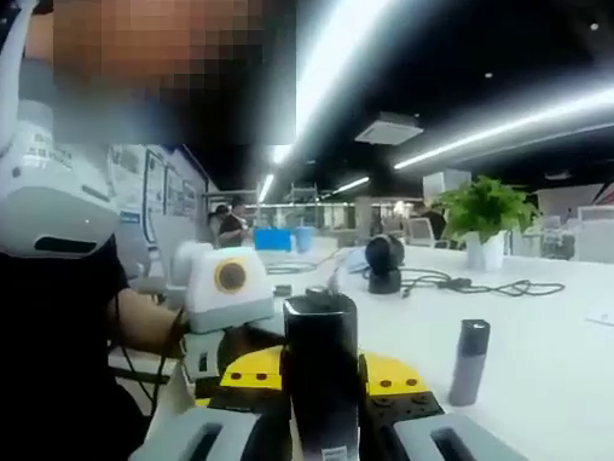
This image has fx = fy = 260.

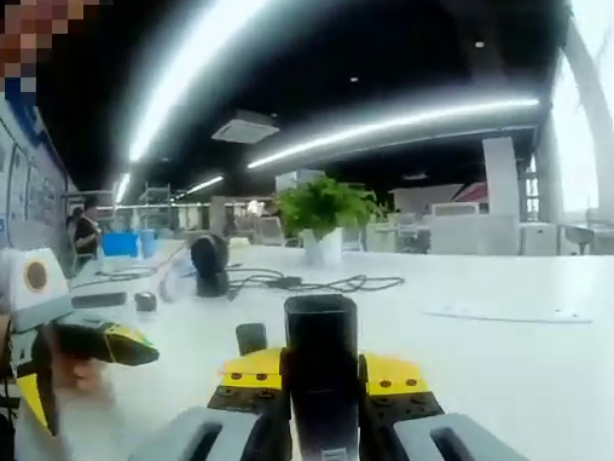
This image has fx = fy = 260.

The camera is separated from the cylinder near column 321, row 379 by nine centimetres.
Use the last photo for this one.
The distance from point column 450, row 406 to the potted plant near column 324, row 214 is sixty-nine centimetres.
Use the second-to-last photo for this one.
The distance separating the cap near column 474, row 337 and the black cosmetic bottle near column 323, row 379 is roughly fifteen centimetres.
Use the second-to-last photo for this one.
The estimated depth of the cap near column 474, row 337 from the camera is sixteen centimetres.
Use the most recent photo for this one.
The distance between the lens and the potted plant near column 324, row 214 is eighty-one centimetres.
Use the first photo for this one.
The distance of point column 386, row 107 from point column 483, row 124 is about one hundred sixty-six centimetres.
